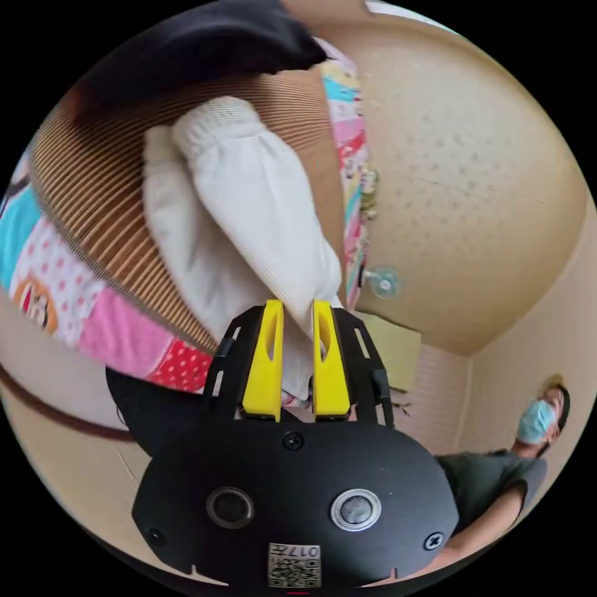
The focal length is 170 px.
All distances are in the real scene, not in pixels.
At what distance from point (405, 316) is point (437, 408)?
1521 millimetres

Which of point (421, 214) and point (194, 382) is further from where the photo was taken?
point (421, 214)

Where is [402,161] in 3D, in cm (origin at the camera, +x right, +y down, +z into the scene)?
(67.2, -94.8, 80.0)

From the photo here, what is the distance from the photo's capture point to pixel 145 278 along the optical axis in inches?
5.43

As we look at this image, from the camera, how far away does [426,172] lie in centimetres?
77.6

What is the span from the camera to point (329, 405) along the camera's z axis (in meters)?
0.063

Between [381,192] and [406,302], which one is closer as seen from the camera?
[381,192]

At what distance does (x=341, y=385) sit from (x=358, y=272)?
1450 millimetres

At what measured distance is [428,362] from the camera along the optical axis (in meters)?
2.167

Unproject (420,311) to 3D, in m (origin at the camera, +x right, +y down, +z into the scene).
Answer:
(1.511, 0.082, 1.900)

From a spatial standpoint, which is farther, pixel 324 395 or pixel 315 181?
pixel 315 181

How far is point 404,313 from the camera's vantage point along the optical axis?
2060 mm

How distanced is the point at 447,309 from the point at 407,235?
3.696 ft

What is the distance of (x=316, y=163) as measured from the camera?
0.386m

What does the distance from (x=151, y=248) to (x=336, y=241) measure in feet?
2.184

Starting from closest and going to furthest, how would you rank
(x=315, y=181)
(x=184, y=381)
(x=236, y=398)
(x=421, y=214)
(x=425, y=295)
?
(x=236, y=398), (x=184, y=381), (x=315, y=181), (x=421, y=214), (x=425, y=295)

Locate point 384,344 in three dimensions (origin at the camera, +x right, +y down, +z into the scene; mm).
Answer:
(1116, 517, 2153)

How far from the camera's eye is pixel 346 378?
7.3 cm

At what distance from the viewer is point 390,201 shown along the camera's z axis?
1076 mm

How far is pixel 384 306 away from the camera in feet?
6.957

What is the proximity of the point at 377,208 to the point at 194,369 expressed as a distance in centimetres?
148.2

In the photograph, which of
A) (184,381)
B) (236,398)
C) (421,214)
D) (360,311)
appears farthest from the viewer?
(360,311)

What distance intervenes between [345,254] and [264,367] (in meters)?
0.922
